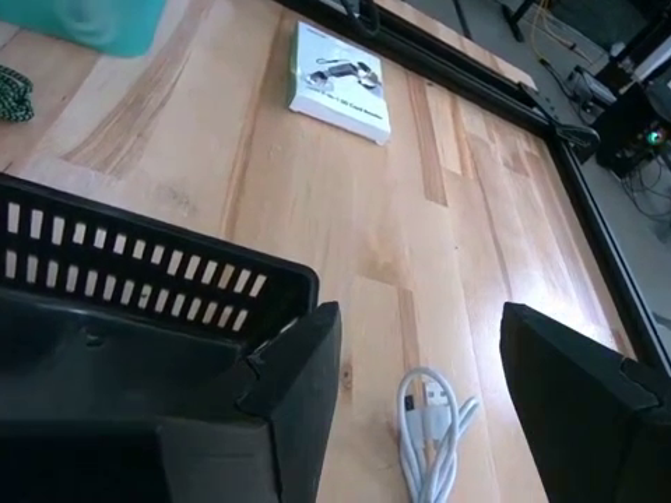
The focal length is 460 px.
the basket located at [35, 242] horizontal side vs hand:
Left.
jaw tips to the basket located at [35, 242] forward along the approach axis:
2.4in.
